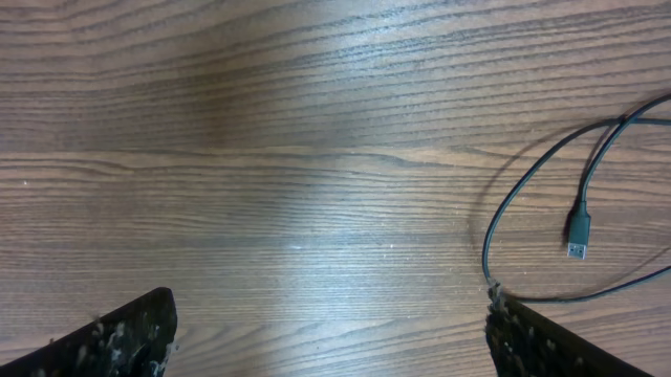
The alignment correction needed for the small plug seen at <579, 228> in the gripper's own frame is 20.0 cm right and 8.0 cm down.
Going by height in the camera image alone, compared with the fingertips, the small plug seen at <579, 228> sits higher.
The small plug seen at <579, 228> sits 27.2 cm from the gripper's fingertips.
